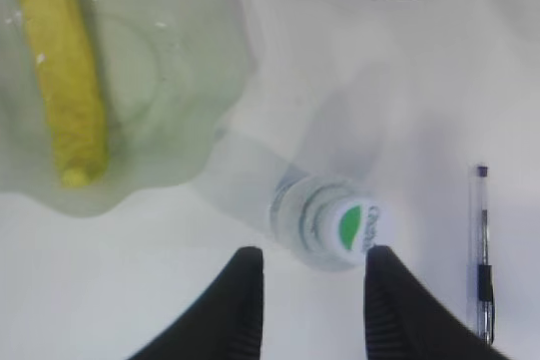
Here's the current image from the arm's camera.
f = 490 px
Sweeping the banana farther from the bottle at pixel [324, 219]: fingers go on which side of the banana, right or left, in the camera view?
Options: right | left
right
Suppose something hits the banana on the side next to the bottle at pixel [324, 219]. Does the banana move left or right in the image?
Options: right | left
left
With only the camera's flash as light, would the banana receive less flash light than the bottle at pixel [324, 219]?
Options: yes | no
yes
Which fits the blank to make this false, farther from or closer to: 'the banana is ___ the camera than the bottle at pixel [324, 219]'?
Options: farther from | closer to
closer to
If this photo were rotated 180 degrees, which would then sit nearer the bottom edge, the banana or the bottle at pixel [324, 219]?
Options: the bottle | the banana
the banana
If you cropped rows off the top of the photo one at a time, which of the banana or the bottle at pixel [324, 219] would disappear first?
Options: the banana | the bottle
the banana
